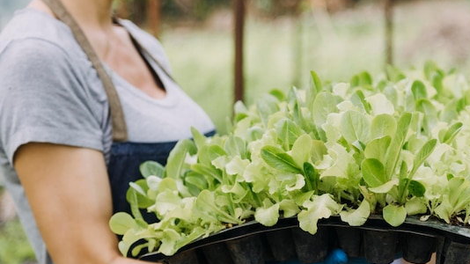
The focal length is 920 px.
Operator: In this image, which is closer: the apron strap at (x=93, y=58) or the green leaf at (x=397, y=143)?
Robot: Between the apron strap at (x=93, y=58) and the green leaf at (x=397, y=143), the lens is nearest to the green leaf.
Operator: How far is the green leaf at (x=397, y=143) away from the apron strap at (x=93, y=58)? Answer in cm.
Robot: The segment joining the green leaf at (x=397, y=143) and the apron strap at (x=93, y=58) has a length of 47.0 centimeters.
